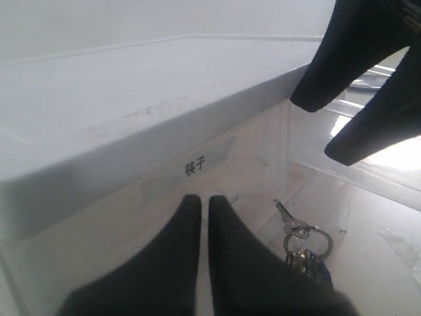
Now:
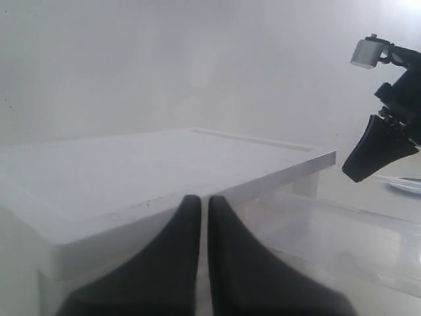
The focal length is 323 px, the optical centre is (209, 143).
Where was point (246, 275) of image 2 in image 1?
on the gripper
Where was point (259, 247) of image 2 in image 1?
on the gripper
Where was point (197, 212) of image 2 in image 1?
on the gripper
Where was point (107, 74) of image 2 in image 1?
out of view
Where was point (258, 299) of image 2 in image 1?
on the gripper
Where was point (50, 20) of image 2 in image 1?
out of view
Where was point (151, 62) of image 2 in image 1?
out of view
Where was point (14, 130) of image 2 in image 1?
out of view
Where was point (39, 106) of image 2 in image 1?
out of view
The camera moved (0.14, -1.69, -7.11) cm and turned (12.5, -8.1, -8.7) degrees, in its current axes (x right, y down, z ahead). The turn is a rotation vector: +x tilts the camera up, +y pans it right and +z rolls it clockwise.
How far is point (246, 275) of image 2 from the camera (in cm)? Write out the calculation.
Match in image 1: it moves with the camera, so can't triangulate
Depth by eye ≈ 6.3 cm
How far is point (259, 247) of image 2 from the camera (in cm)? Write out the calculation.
Match in image 1: it moves with the camera, so can't triangulate
Depth by eye ≈ 7.7 cm
